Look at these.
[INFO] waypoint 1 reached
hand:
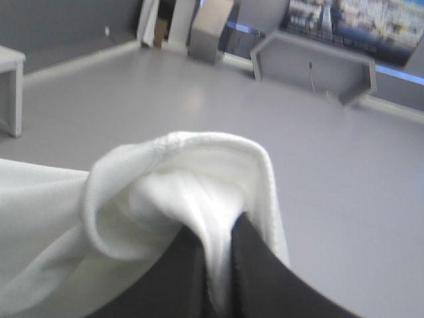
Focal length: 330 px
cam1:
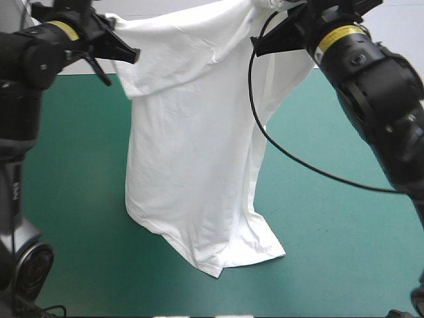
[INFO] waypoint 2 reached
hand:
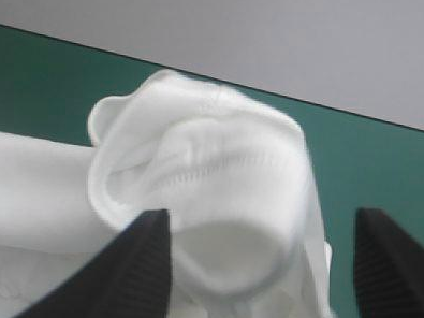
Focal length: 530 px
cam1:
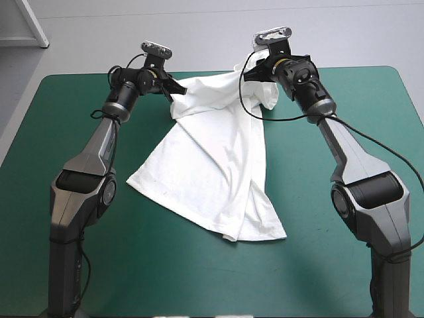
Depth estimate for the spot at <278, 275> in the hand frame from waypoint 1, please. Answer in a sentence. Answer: The camera's distance to the spot at <278, 275> in the hand frame from waypoint 1 comes out to 3.0 inches.
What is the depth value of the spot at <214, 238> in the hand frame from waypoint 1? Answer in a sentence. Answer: Along the camera's viewing axis, the spot at <214, 238> in the hand frame from waypoint 1 is 3.9 inches out.
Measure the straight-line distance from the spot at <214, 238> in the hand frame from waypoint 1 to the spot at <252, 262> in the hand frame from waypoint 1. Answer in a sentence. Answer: In the real scene, the spot at <214, 238> in the hand frame from waypoint 1 and the spot at <252, 262> in the hand frame from waypoint 1 are separated by 0.8 inches, point to point.
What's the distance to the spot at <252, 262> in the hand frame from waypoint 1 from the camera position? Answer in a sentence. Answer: The depth of the spot at <252, 262> in the hand frame from waypoint 1 is 3.2 inches.
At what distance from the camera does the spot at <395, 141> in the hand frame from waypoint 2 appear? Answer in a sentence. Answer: The depth of the spot at <395, 141> in the hand frame from waypoint 2 is 14.0 inches.
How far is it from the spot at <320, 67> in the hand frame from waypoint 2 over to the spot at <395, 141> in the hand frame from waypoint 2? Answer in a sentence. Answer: Going straight from the spot at <320, 67> in the hand frame from waypoint 2 to the spot at <395, 141> in the hand frame from waypoint 2 covers 3.0 inches.
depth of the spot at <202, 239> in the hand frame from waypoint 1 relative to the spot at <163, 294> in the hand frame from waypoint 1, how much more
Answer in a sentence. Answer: Taking the spot at <163, 294> in the hand frame from waypoint 1 as the reference, the spot at <202, 239> in the hand frame from waypoint 1 is farther away by 1.1 inches.
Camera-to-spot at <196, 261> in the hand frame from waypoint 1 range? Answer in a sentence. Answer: The estimated depth of the spot at <196, 261> in the hand frame from waypoint 1 from the camera is 3.2 inches.
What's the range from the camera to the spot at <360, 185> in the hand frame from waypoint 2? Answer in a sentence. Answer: The camera sees the spot at <360, 185> in the hand frame from waypoint 2 at a depth of 13.3 inches.
